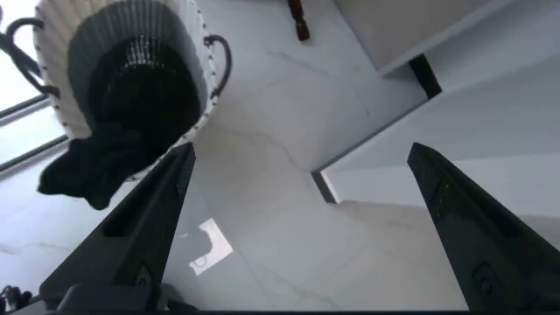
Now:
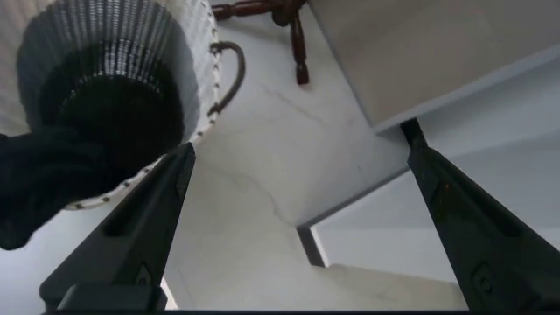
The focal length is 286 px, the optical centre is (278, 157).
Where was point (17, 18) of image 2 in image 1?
[61, 46]
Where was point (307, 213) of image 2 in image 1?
[319, 158]
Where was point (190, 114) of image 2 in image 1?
[201, 92]
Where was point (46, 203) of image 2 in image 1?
[113, 179]
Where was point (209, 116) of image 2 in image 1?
[212, 99]
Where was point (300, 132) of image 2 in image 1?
[306, 87]
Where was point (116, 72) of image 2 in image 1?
[138, 61]
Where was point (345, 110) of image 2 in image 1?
[349, 58]
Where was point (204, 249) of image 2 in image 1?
[234, 197]
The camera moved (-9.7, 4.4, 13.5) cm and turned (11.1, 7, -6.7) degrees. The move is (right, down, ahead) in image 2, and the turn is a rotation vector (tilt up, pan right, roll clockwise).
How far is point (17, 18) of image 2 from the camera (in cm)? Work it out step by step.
In image 1: (61, 46)
Lens distortion: too large to triangulate
Estimated depth ~ 46.4 cm
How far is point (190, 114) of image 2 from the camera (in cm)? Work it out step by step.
In image 1: (201, 92)
Lens distortion: small
With the camera's turn undone = (201, 92) rotated by (-11.1, -7, 6.7) degrees = (170, 136)
Disparity in y = 136 - 114 = 22 px
Pixels from centre = 136 - 157 = -21 px
Depth = (focal length * move down - pixels from centre * move ahead) / disparity = (286 * 4.4 - (-21) * 13.5) / 22 = (1258.4 - (-283.5)) / 22 = 1541.9 / 22 = 70.1 cm
